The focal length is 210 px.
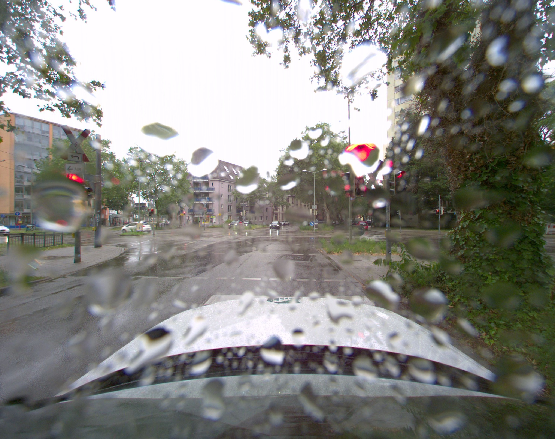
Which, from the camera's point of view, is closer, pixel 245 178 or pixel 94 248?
pixel 94 248

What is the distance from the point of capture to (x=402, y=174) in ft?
22.4

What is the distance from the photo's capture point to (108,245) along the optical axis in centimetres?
1331

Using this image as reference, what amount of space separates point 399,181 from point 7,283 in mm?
10793

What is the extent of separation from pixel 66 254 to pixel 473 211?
50567mm

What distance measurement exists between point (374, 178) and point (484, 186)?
25.9 m

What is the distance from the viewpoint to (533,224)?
69.9ft

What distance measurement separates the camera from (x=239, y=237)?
3014cm

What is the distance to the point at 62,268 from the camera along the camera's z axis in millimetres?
6838

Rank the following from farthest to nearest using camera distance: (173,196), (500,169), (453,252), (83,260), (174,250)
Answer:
(173,196), (500,169), (174,250), (83,260), (453,252)

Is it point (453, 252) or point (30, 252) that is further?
point (30, 252)

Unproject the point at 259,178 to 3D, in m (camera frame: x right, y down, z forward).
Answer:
(-6.14, -11.02, 58.56)

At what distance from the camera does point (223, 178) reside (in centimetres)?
5502

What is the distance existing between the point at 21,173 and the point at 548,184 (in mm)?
82827

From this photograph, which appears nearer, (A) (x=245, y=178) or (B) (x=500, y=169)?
(B) (x=500, y=169)

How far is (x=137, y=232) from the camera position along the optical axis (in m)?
23.5

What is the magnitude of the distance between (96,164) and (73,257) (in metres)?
4.11

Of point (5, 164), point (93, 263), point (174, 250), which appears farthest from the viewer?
point (5, 164)

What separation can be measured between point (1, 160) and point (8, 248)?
54.3 m

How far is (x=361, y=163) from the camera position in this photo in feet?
22.5

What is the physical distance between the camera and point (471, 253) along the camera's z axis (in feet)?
9.97

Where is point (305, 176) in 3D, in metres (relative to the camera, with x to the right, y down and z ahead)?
(3.91, -6.90, 34.49)

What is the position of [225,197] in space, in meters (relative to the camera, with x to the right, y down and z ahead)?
(-14.97, -5.40, 55.32)
